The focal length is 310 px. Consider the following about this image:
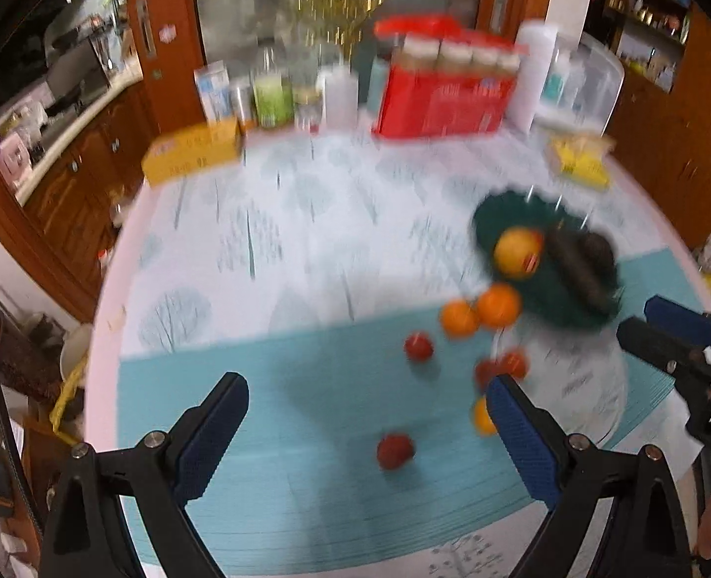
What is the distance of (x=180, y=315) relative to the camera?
0.304 metres

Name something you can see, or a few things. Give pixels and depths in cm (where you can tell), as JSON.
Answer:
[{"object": "small orange", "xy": [482, 417]}, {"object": "red box", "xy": [445, 101], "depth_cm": 43.0}]

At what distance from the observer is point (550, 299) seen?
31.4cm

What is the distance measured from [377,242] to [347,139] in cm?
26.1

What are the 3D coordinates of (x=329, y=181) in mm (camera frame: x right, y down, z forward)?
(-40, -158, 430)

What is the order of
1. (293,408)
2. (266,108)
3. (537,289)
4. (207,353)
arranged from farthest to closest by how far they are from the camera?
1. (266,108)
2. (537,289)
3. (207,353)
4. (293,408)

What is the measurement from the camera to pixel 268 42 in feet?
1.252

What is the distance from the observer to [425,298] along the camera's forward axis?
12.64 inches

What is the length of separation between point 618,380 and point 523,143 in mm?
523

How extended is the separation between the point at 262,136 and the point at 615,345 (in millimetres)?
678

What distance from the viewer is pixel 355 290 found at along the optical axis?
12.80 inches

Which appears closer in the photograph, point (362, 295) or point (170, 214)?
point (362, 295)

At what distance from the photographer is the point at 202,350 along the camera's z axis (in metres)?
0.282

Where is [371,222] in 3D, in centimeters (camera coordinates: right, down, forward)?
(2.0, -8.5, 38.2)

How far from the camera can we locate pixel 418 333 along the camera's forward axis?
27.4 centimetres

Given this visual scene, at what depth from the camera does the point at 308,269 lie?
1.114ft

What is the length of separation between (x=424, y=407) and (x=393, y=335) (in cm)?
7.7
